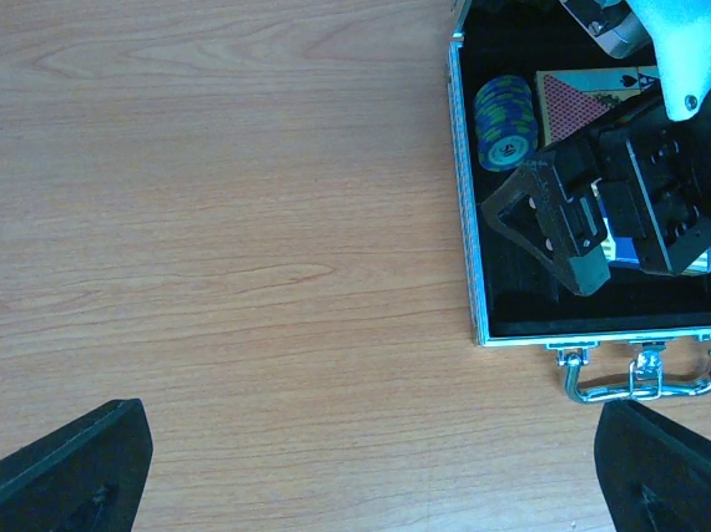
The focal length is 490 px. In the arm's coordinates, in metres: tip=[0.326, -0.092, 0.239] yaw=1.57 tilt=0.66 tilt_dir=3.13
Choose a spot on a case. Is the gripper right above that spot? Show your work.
Case: at (514, 30)
Going straight down, the gripper lands at: (370, 386)
Gap right in the image ≈ 0.096 m
Gap up in the image ≈ 0.230 m
Image right, in the arm's axes = (cos(yaw), sin(yaw)) = (cos(1.57), sin(1.57)) = (0.001, 1.000)
Image up, in the arm's axes = (-sin(yaw), cos(yaw)) = (-1.000, 0.001)
Move = gap right × image right + gap up × image up = 0.096 × (0.001, 1.000) + 0.230 × (-1.000, 0.001) = (-0.230, 0.096) m
New position = tip + move = (0.326, -0.092) + (-0.230, 0.096) = (0.096, 0.004) m
Distance to move = √((-0.230)² + 0.096²) = 0.249 m
Lined up (within 0.02 m)? 0.249 ≥ 0.02, so no
